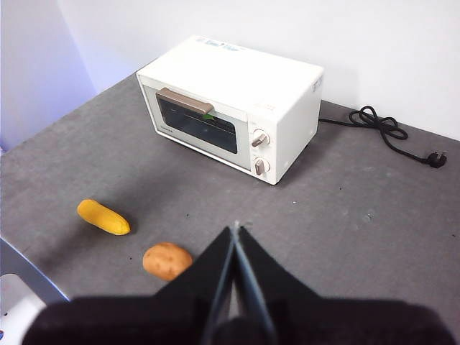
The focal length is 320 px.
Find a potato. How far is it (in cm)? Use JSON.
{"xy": [165, 260], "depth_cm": 56.5}
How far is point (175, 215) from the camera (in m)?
0.693
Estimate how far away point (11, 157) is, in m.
0.846
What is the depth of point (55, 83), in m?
1.497
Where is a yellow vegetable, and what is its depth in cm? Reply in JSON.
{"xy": [99, 215], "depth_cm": 66.3}
